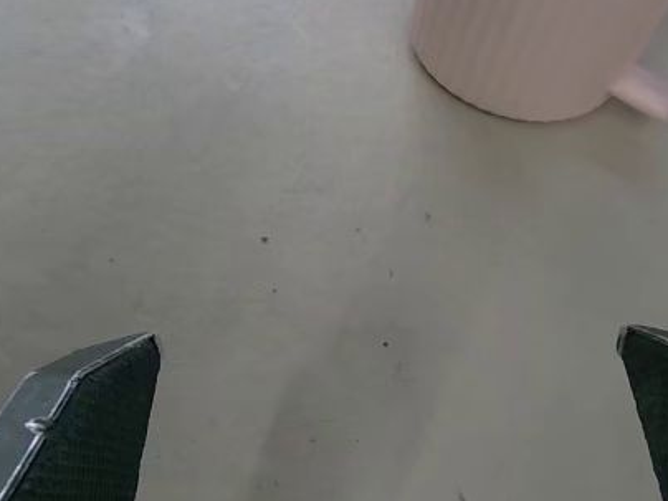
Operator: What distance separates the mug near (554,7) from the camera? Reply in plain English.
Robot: The mug near (554,7) sits 16.8 centimeters from the camera.
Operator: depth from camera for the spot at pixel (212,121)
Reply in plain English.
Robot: The distance from the camera to the spot at pixel (212,121) comes out to 18.3 centimeters.
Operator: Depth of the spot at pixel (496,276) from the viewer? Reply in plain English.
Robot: From where the picture was taken, the spot at pixel (496,276) is about 16.4 centimeters away.
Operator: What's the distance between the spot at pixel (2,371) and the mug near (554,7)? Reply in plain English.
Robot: The 3D distance between the spot at pixel (2,371) and the mug near (554,7) comes to 15.8 centimeters.
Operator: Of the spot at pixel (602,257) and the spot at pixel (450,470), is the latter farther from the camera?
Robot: No.
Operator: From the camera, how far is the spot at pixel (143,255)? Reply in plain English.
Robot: The estimated depth of the spot at pixel (143,255) from the camera is 15.8 centimeters.
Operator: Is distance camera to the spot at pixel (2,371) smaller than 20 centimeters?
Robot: Yes.
